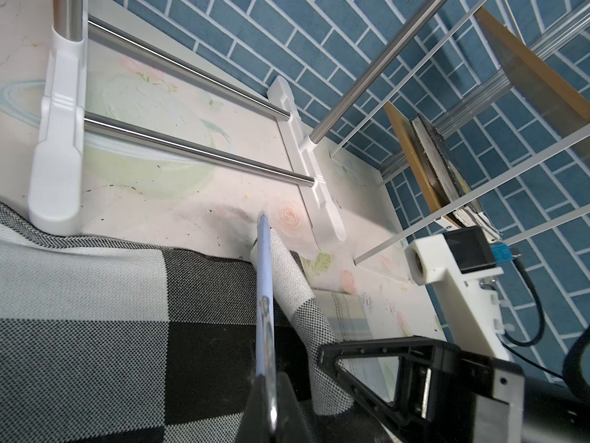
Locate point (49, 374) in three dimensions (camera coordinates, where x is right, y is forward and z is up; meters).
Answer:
(-0.161, 0.141, -0.093)

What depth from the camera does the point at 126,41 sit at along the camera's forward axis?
0.335m

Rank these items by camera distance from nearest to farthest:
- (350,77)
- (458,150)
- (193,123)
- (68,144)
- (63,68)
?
(68,144) < (63,68) < (193,123) < (350,77) < (458,150)

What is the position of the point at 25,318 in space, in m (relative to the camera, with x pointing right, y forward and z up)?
(-0.183, 0.147, -0.061)

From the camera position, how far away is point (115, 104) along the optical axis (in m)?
0.304

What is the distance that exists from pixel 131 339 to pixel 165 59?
1.221ft

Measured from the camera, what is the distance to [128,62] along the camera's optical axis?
35.2 centimetres

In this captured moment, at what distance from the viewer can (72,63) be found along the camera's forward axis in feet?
0.787

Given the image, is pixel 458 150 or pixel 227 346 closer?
pixel 227 346

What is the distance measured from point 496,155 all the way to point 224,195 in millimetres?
668

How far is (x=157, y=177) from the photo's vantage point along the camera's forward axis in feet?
0.962

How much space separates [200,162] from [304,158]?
0.208 metres

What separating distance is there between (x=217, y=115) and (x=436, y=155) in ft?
1.249

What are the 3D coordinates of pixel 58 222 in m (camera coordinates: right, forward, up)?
(-0.185, 0.177, 0.000)

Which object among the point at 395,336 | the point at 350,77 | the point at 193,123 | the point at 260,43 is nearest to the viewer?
the point at 193,123

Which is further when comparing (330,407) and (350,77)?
(350,77)

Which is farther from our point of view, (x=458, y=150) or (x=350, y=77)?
(x=458, y=150)

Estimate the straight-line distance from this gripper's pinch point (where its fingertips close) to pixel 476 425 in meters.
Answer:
0.118

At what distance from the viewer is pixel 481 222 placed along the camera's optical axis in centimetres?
42.6

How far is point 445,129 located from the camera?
746mm

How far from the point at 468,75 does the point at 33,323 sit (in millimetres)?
895

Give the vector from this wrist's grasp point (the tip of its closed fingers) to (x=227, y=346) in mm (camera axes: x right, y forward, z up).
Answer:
(-56, 133, -56)

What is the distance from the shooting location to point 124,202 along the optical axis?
0.252 m

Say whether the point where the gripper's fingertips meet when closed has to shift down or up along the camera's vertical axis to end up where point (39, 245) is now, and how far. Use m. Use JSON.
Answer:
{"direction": "up", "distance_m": 0.038}

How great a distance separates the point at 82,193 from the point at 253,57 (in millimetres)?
444

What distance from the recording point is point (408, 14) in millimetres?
538

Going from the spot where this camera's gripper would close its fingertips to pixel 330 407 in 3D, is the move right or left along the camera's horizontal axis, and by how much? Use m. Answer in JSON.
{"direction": "right", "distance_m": 0.040}
